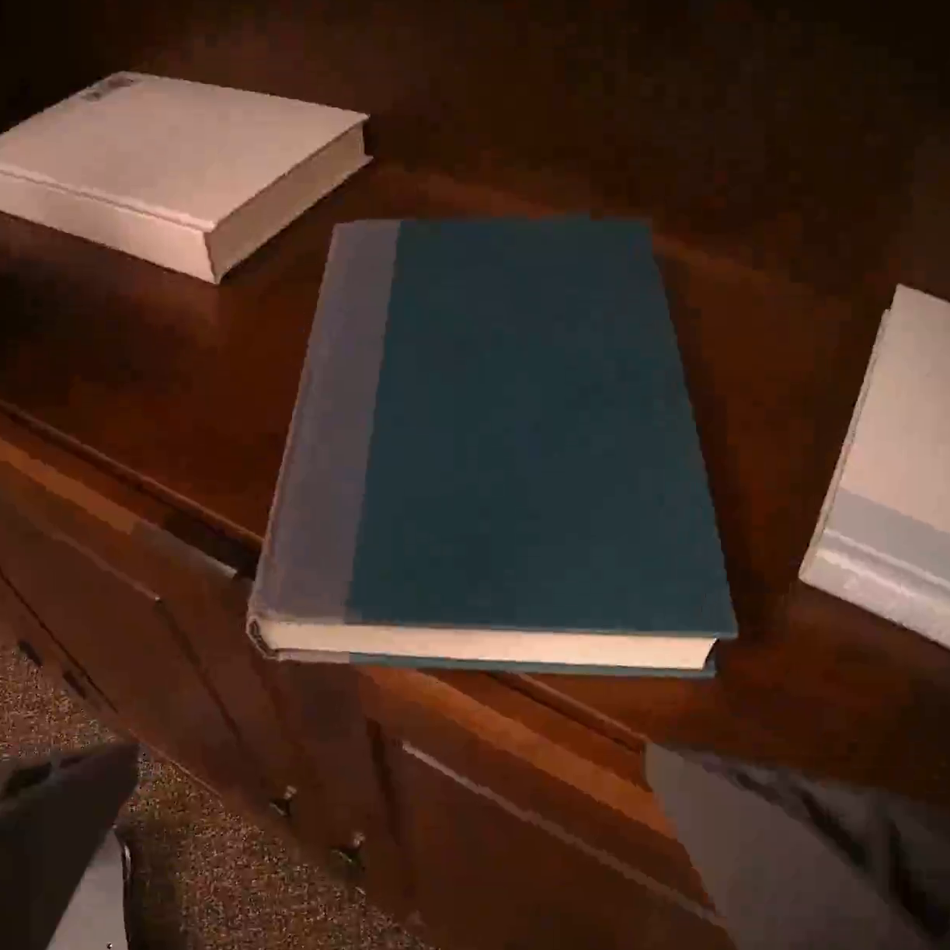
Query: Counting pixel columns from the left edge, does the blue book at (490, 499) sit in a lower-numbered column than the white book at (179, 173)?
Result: no
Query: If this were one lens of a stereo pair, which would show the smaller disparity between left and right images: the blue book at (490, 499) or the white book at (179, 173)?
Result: the white book
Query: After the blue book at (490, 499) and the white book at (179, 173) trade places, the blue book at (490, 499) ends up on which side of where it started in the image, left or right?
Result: left
